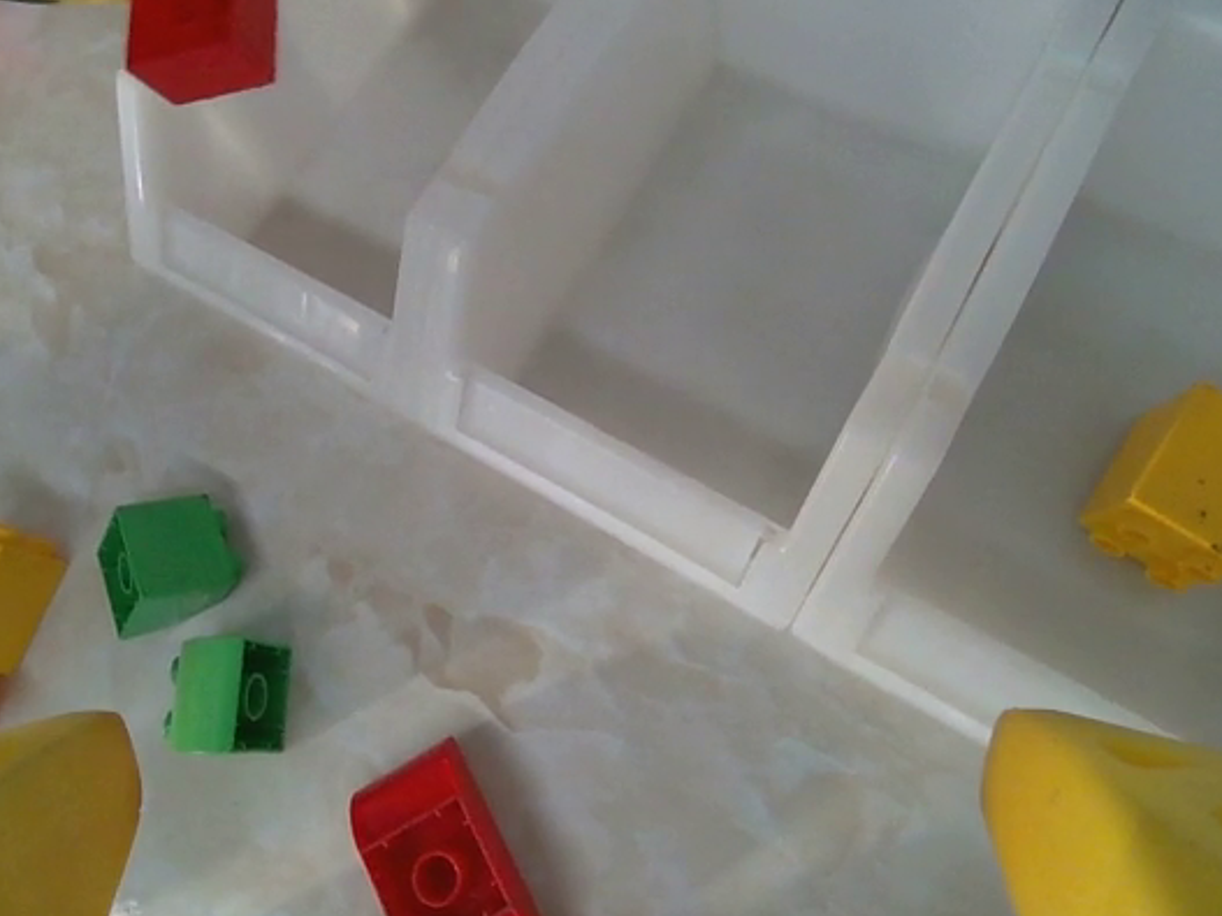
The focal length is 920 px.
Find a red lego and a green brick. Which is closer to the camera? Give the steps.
Red lego: pixel (446, 877), depth: about 23.7 cm
Green brick: pixel (168, 560), depth: about 27.5 cm
Depths: 23.7 < 27.5
Closer to the camera: red lego
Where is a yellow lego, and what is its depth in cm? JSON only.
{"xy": [1197, 495], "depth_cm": 22.4}
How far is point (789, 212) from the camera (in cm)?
30.4
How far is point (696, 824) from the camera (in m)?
0.249
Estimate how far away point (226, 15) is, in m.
0.215
